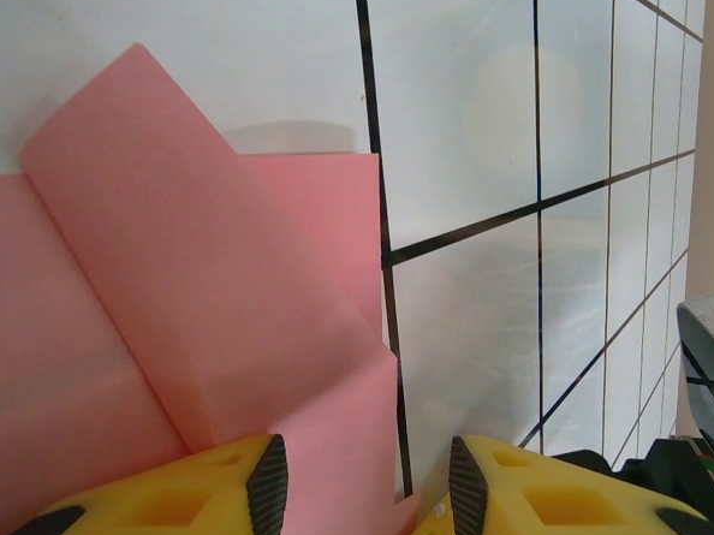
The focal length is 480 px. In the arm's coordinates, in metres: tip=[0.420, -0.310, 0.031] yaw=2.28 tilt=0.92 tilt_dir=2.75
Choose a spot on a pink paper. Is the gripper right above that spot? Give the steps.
Pink paper: at (72, 421)
Where the gripper would land: (307, 432)
Offset right in the picture ≈ -0.045 m
Offset up in the picture ≈ 0.015 m
Picture right, in the arm's axes = (cos(yaw), sin(yaw)) = (cos(2.28), sin(2.28)) = (-0.651, 0.759)
Picture up, in the arm's axes = (-sin(yaw), cos(yaw)) = (-0.759, -0.651)
Move = offset right · picture right + offset up · picture up = -0.045 · (-0.651, 0.759) + 0.015 · (-0.759, -0.651) = (0.018, -0.044) m
Target = tip + move = (0.420, -0.310) + (0.018, -0.044) = (0.438, -0.354) m
Length of the move = √(0.018² + (-0.044)²) = 0.048 m
Lined up (within 0.02 m)? 0.048 ≥ 0.02, so no
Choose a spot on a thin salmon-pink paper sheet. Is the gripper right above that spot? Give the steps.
Thin salmon-pink paper sheet: at (247, 339)
Where the gripper would land: (307, 432)
Offset right in the picture ≈ -0.016 m
Offset up in the picture ≈ 0.023 m
Picture right, in the arm's axes = (cos(yaw), sin(yaw)) = (cos(2.28), sin(2.28)) = (-0.651, 0.759)
Picture up, in the arm's axes = (-sin(yaw), cos(yaw)) = (-0.759, -0.651)
Move = offset right · picture right + offset up · picture up = -0.016 · (-0.651, 0.759) + 0.023 · (-0.759, -0.651) = (-0.007, -0.027) m
Target = tip + move = (0.420, -0.310) + (-0.007, -0.027) = (0.413, -0.337) m
Length of the move = √((-0.007)² + (-0.027)²) = 0.028 m
Lined up (within 0.02 m)? 0.028 ≥ 0.02, so no
